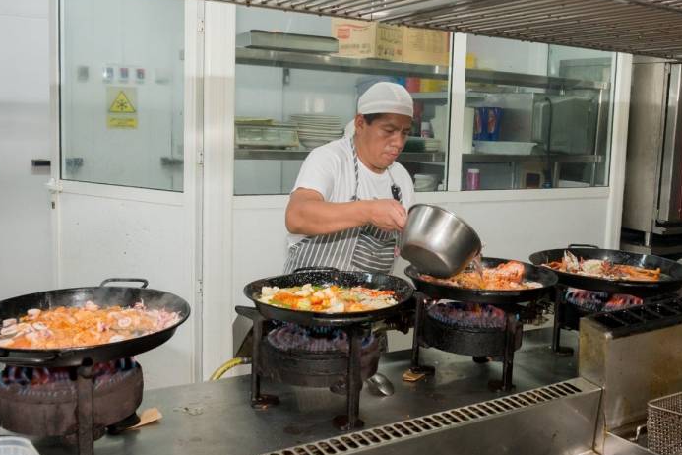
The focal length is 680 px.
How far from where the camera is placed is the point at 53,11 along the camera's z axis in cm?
369

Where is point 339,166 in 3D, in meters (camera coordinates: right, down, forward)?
(-0.01, -0.22, 2.45)

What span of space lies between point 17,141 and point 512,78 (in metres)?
3.12

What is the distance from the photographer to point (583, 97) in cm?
447

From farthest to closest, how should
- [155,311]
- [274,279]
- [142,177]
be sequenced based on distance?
[142,177]
[274,279]
[155,311]

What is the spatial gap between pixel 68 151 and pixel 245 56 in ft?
3.94

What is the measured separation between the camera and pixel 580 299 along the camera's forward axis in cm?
219

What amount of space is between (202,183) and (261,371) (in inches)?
63.1

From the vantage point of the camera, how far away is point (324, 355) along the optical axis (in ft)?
5.15

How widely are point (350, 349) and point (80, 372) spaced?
23.1 inches

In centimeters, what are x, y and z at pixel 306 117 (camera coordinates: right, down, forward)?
(-18, -58, 360)

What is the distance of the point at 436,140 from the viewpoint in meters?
3.89

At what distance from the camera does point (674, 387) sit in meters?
1.92

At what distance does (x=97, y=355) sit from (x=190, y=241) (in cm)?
189

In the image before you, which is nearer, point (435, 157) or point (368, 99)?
point (368, 99)

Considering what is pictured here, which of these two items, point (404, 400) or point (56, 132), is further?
point (56, 132)

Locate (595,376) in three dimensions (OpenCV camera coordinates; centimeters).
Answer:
(68, 40, 181)

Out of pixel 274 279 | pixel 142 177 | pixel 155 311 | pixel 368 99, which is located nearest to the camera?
pixel 155 311

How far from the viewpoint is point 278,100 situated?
139 inches

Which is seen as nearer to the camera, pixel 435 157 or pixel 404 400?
pixel 404 400

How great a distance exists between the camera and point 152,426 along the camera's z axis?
5.08ft

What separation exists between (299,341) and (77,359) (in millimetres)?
540

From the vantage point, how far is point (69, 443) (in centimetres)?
145
